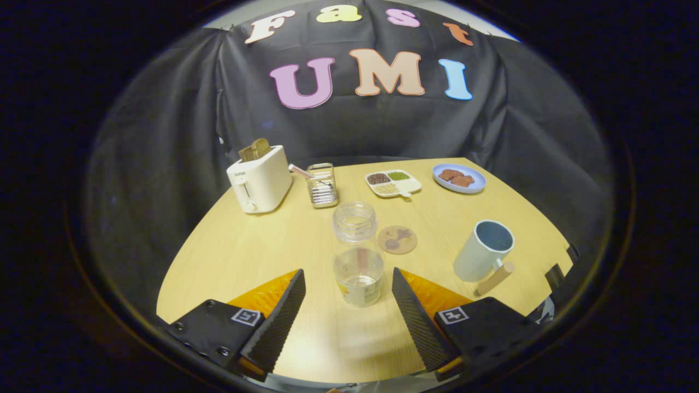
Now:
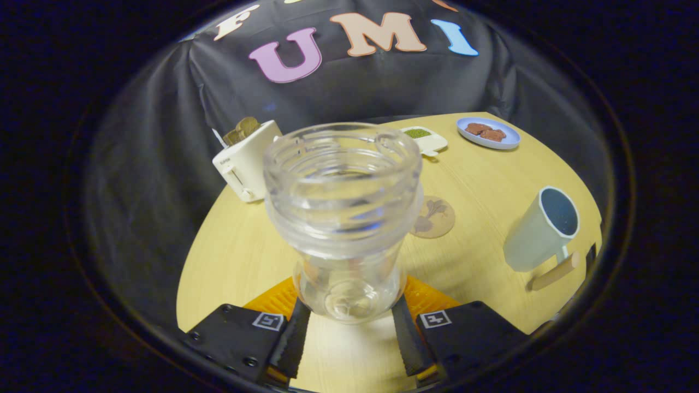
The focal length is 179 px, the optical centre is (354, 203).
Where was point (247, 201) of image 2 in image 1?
[248, 212]
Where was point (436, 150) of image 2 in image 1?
[410, 192]
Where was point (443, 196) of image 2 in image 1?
[410, 227]
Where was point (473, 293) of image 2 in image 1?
hidden
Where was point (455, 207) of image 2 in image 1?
[418, 235]
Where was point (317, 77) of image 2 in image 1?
[323, 110]
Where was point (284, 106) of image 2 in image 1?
[289, 131]
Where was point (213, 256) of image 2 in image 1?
[209, 253]
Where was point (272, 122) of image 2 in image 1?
[280, 147]
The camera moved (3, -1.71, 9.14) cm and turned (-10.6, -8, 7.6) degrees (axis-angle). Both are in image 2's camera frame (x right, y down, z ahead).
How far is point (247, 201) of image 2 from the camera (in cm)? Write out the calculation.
Match in image 1: (248, 212)
Lens distortion: too large to triangulate
Estimated depth ≈ 38.5 cm
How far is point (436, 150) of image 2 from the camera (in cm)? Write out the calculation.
Match in image 1: (410, 192)
Lens distortion: too large to triangulate
Estimated depth ≈ 35.2 cm
